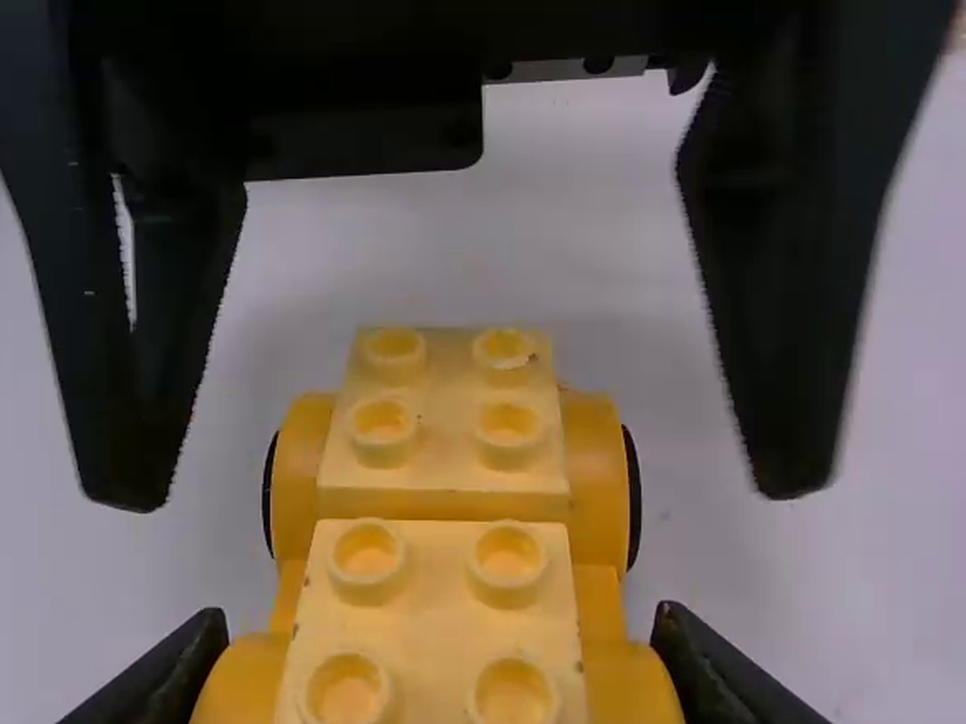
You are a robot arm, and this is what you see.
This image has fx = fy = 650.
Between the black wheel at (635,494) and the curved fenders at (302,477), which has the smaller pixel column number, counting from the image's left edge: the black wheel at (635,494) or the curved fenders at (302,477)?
The curved fenders
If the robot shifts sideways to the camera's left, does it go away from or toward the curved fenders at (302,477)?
Toward
